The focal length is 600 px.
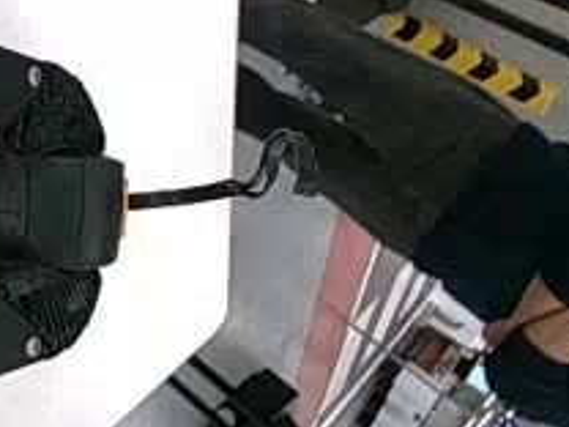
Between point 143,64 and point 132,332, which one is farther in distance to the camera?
point 132,332

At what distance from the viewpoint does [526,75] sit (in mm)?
2378

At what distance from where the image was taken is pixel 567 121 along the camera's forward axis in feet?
7.695

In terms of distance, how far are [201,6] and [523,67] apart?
2.274 meters

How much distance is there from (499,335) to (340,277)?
365.0 centimetres

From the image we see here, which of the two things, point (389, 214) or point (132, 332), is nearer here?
point (132, 332)

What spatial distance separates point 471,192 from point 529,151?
0.376 ft

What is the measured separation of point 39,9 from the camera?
378 mm

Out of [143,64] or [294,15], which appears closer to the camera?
[143,64]

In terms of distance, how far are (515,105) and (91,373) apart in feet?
7.186

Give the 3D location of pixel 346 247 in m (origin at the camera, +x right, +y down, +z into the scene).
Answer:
(0.445, 0.247, 4.295)

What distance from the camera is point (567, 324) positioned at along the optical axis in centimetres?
89.3

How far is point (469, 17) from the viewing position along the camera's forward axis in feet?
8.238

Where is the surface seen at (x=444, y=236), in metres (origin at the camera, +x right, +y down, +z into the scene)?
(0.274, 0.040, 1.015)

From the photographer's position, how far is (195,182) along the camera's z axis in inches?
25.31

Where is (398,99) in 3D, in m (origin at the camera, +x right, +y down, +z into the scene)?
(0.200, -0.201, 1.045)

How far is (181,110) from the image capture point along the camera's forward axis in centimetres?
55.2

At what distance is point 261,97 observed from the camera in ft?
4.138

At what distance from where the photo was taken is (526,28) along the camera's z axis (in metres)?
2.222

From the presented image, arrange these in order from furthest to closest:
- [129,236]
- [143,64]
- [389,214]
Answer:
[389,214] > [129,236] > [143,64]

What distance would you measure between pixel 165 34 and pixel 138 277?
0.950ft

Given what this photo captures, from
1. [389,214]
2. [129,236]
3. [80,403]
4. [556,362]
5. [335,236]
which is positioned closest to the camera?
[129,236]

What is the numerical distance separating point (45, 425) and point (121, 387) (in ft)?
0.395
